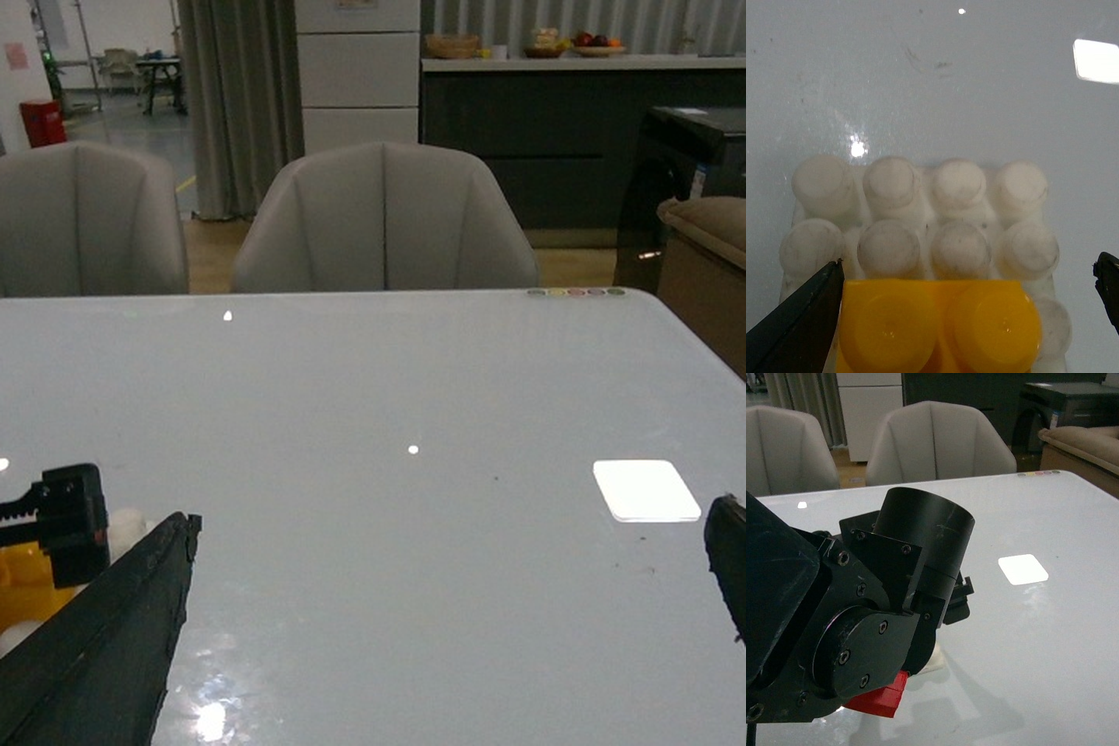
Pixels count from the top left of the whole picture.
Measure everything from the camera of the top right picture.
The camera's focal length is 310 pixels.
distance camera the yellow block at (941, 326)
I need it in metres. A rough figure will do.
~0.09 m.
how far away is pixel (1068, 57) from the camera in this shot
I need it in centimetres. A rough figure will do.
~22 cm.
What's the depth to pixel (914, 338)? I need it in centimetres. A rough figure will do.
~8 cm.
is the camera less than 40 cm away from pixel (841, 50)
Yes.
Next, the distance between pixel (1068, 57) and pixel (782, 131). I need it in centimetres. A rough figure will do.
~19 cm.
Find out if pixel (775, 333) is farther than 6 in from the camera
No.
